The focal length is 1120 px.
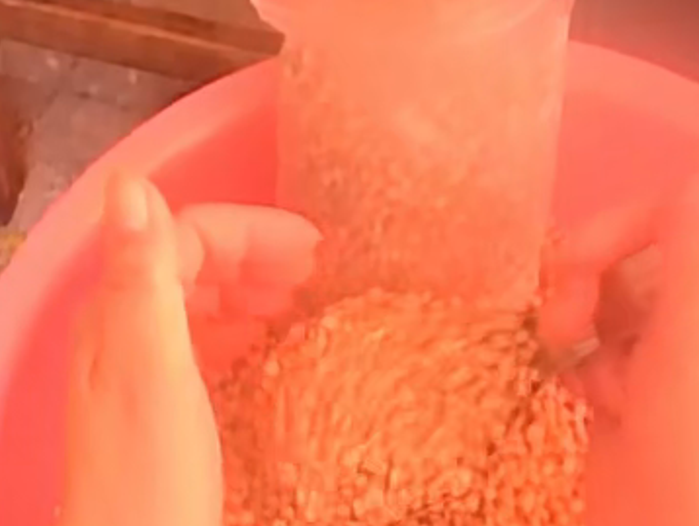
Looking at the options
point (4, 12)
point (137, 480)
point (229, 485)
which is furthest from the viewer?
point (4, 12)

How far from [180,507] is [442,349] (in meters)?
0.10

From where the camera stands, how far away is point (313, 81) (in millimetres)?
353

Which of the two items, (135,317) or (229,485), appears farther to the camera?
(229,485)

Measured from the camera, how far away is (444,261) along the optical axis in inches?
14.76

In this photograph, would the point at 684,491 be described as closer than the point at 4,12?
Yes

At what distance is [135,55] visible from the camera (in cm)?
80.4

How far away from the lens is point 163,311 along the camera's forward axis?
0.934 ft

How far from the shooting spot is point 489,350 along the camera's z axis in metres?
0.34

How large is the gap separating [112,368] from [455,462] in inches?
4.42

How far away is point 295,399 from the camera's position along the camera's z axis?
0.35m

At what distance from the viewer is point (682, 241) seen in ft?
0.95

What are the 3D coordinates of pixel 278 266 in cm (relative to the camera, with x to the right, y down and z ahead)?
(-2.3, 0.1, 35.4)

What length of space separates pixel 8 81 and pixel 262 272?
71.4 cm

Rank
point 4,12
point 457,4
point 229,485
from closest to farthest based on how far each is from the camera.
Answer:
point 457,4 < point 229,485 < point 4,12

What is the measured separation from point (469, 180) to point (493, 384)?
0.06m

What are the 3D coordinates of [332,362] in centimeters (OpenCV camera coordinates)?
(-0.5, 3.1, 34.9)

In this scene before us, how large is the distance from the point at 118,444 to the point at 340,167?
0.12 m

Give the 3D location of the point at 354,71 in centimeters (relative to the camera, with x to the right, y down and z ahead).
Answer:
(0.1, -5.9, 34.7)

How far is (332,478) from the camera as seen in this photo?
344 millimetres

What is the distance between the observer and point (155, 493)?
10.94 inches

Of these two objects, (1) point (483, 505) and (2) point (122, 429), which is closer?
(2) point (122, 429)

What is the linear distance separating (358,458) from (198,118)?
0.14m
